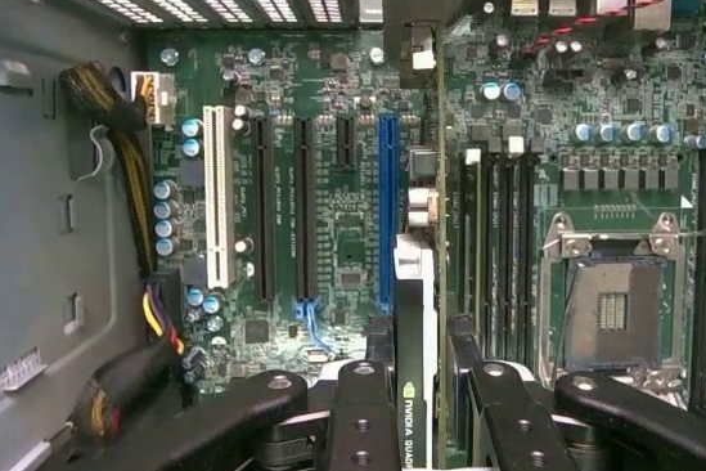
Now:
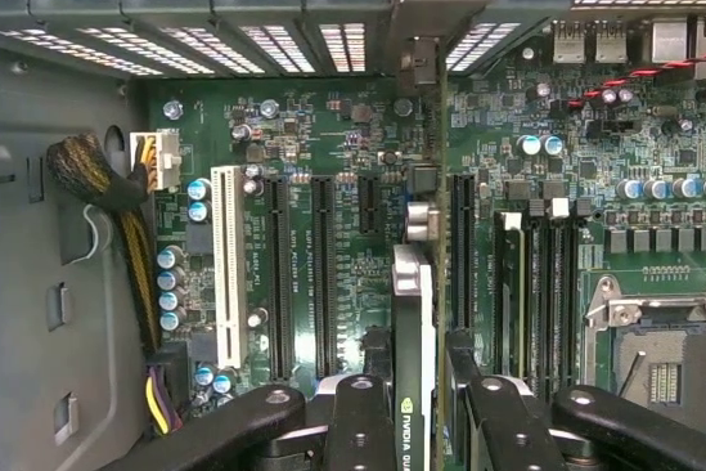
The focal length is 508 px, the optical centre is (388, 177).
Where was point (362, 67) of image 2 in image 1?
[338, 17]
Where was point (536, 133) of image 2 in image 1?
[497, 81]
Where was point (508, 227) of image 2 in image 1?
[469, 161]
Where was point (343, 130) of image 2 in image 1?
[323, 77]
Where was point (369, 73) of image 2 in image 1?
[346, 26]
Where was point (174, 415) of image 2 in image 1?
[168, 321]
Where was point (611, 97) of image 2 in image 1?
[563, 48]
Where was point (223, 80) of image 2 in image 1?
[214, 30]
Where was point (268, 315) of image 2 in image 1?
[253, 244]
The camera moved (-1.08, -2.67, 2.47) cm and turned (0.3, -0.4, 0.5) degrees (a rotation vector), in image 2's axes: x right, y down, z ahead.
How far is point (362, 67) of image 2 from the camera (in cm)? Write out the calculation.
Same point in image 1: (338, 17)
Lens distortion: small
With the camera's turn undone = (338, 17) rotated by (-0.3, 0.4, -0.5) degrees = (340, 20)
Shift in y = 20 − 67 = -47 px
Pixels from centre = 20 − 177 = -157 px
Depth = (focal length × move down − pixels from centre × move ahead) ÷ shift = (508 × (-2.67) − (-157) × 2.47) ÷ (-47) = (-1356.36 − (-387.79)) ÷ (-47) = -968.57 ÷ (-47) = 20.6 cm
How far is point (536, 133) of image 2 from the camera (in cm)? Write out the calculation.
Same point in image 1: (497, 81)
Lens distortion: small
With the camera's turn undone = (497, 81) rotated by (-0.3, 0.4, -0.5) degrees = (500, 83)
Shift in y = 83 − 133 = -50 px
Pixels from centre = 83 − 177 = -94 px
Depth = (focal length × move down − pixels from centre × move ahead) ÷ shift = (508 × (-2.67) − (-94) × 2.47) ÷ (-50) = (-1356.36 − (-232.18)) ÷ (-50) = -1124.18 ÷ (-50) = 22.5 cm
